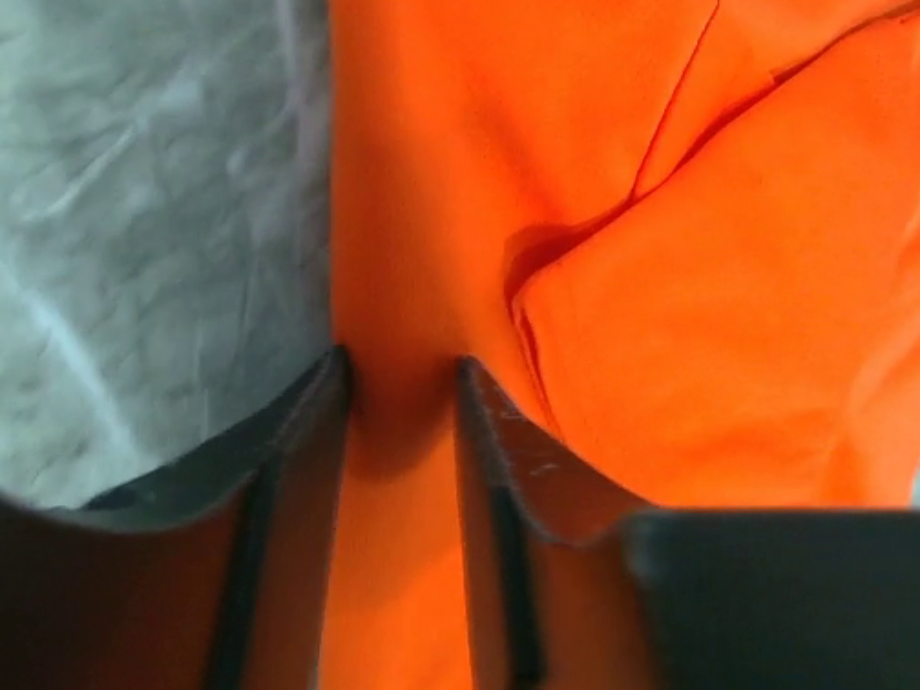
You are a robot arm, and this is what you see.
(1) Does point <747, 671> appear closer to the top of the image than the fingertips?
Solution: no
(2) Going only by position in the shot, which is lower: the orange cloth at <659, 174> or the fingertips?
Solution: the fingertips
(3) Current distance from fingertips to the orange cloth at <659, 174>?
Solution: 7.8 cm
